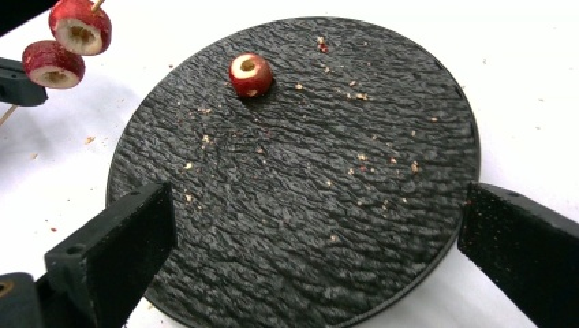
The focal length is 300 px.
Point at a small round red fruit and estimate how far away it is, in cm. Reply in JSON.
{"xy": [250, 70], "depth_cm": 19.6}
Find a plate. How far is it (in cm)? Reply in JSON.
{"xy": [320, 172], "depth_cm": 16.7}
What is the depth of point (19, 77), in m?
0.19
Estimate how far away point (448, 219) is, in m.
0.13
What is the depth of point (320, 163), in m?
0.17
